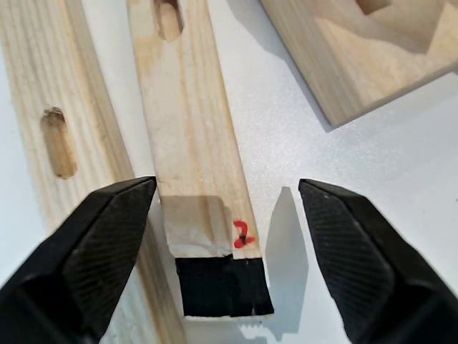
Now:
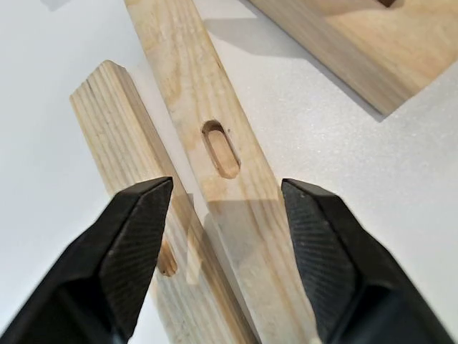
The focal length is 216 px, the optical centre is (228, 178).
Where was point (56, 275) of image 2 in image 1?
on the gripper
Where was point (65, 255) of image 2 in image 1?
on the gripper
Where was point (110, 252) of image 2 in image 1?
on the gripper
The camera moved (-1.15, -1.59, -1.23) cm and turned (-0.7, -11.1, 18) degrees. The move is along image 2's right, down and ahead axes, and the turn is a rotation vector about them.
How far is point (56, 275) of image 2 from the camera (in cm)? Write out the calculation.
In image 1: it moves with the camera, so can't triangulate
Depth by eye ~ 5.3 cm
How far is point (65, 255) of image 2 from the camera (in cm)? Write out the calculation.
In image 1: it moves with the camera, so can't triangulate
Depth by eye ~ 5.6 cm
